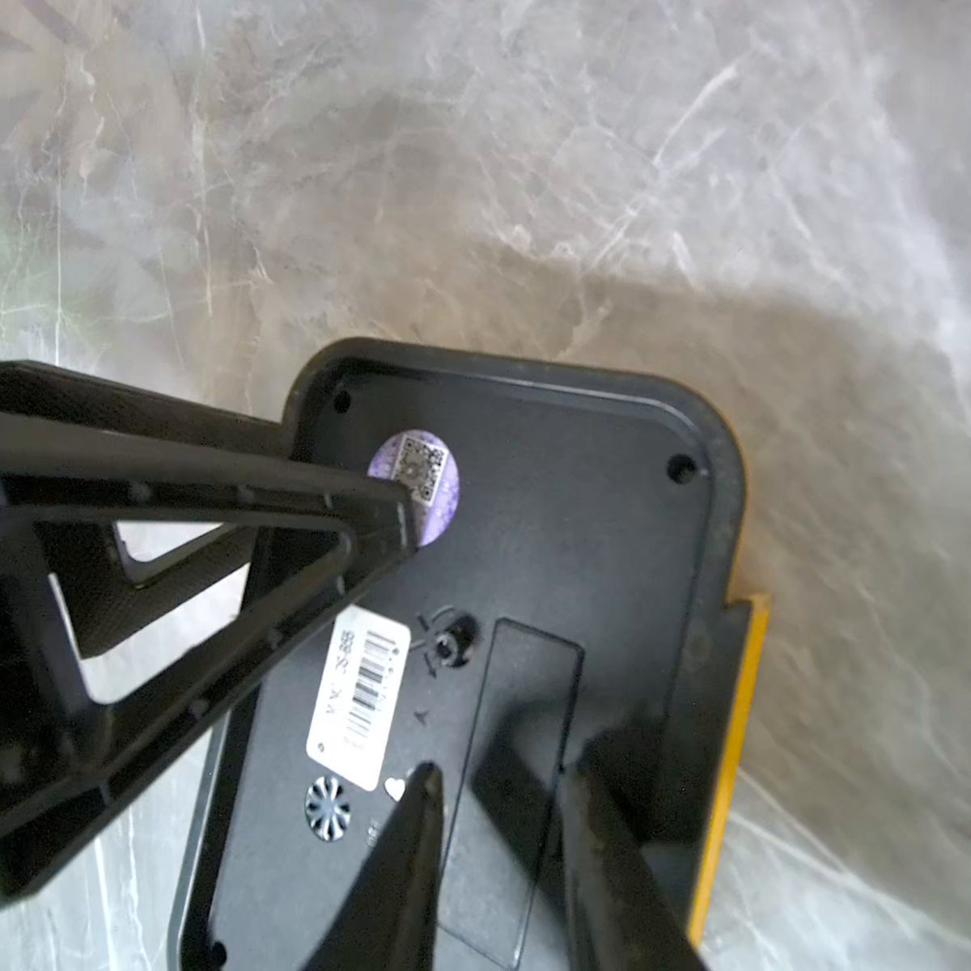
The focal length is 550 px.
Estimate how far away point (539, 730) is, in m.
0.099
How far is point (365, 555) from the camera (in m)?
0.108
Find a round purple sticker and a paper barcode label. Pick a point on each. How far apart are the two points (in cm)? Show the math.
Round purple sticker: pixel (414, 460), depth ≈ 11.5 cm
Paper barcode label: pixel (366, 659), depth ≈ 11.5 cm
Difference across the image ≈ 4.0 cm
Depth difference = 11.5 − 11.5 = 0.0 cm
Total distance = √(difference across the image² + depth difference²) = √(4.0² + 0.0²) = 4.0 cm
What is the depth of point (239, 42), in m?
0.210
